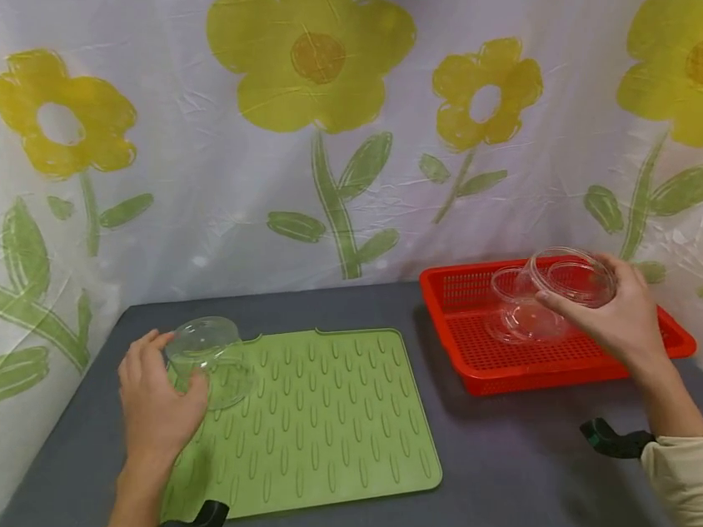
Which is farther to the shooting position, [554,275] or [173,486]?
[554,275]

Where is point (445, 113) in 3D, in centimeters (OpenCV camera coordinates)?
(14.9, -26.4, 63.2)

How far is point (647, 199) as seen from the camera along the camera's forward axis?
0.68m

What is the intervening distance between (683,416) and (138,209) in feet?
2.52

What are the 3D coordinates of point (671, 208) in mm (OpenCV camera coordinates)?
(529, -102, 643)

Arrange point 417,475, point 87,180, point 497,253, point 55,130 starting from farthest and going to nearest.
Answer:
point 497,253
point 87,180
point 55,130
point 417,475

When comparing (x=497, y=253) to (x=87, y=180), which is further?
(x=497, y=253)

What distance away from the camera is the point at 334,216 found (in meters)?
0.75

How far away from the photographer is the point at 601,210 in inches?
31.20

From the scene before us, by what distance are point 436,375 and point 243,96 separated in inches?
21.74

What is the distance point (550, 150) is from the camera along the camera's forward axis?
0.71m

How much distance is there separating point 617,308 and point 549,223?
0.45 m

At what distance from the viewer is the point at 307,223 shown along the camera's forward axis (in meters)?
0.75

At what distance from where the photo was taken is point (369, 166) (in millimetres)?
692

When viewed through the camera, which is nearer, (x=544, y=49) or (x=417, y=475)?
(x=417, y=475)

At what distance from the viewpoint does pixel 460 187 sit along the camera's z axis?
0.73 metres

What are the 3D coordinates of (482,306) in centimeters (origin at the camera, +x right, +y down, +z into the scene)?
(24.6, 8.9, 74.3)

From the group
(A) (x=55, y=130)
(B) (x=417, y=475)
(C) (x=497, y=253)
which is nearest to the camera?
(B) (x=417, y=475)

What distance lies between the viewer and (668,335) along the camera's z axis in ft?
1.83

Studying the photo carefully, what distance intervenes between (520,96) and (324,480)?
0.68m

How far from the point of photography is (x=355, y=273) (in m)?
0.83

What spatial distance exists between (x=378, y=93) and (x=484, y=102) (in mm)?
166

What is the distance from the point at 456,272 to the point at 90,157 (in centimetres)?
61.7
